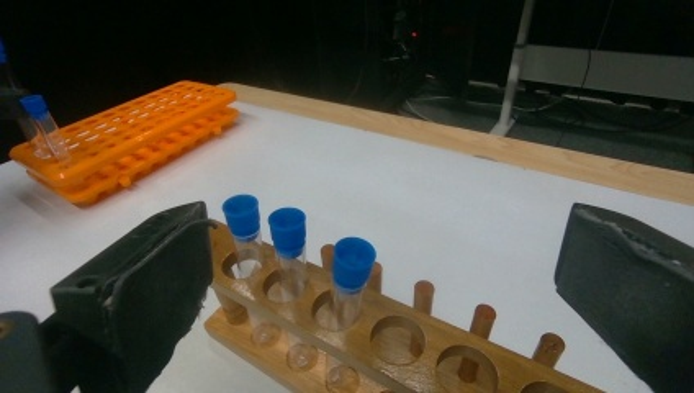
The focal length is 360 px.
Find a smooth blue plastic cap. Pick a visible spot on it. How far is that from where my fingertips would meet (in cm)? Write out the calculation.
Where the fingertips would meet: pixel (374, 216), depth ≈ 11.2 cm
Smooth blue plastic cap: pixel (241, 213), depth ≈ 16.2 cm
Forward = object depth - fingertip depth = 16.2 - 11.2 = 5.0 cm
Right of the fingertips ≈ -5.7 cm
Down from the fingertips ≈ 0.1 cm
Straight-line distance = √(forward² + right² + down²) = √(5.0² + (-5.7)² + 0.1²) = 7.6 cm
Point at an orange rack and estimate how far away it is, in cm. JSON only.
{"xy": [133, 136], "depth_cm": 41.0}
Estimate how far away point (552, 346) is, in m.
0.151
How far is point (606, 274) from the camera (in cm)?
7.2
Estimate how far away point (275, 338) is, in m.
0.228
